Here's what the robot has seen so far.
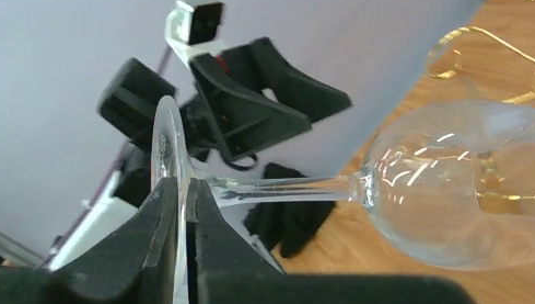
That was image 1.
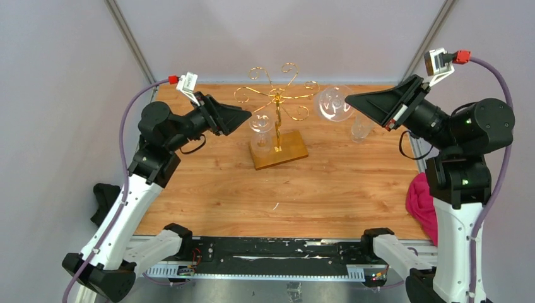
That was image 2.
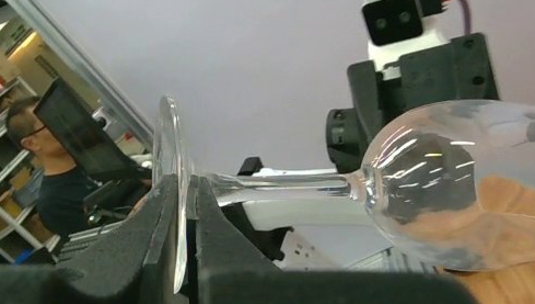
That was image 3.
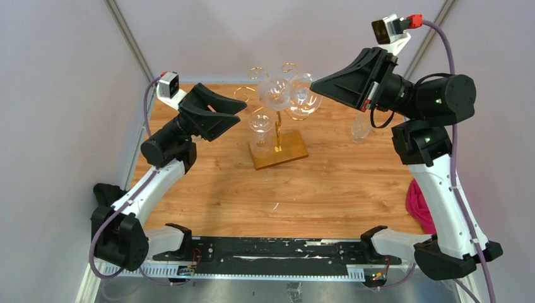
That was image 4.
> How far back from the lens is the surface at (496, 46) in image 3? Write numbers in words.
thirty-one inches
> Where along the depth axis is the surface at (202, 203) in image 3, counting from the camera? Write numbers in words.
five inches
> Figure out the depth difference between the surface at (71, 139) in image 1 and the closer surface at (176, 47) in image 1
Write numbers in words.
sixteen inches
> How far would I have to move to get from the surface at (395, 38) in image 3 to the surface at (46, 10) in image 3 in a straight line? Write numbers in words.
twenty-six inches
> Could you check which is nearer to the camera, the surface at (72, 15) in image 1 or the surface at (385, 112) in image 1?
the surface at (72, 15) in image 1
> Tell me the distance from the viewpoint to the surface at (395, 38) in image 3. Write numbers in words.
fifteen inches
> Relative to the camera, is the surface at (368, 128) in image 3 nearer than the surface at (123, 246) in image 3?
no
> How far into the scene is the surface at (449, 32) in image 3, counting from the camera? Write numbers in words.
thirty-one inches
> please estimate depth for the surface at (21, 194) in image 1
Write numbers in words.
thirty-three inches
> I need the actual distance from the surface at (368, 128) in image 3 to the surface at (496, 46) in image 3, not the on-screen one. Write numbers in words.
twenty-one inches
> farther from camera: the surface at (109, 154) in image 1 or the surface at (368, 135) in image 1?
the surface at (368, 135) in image 1
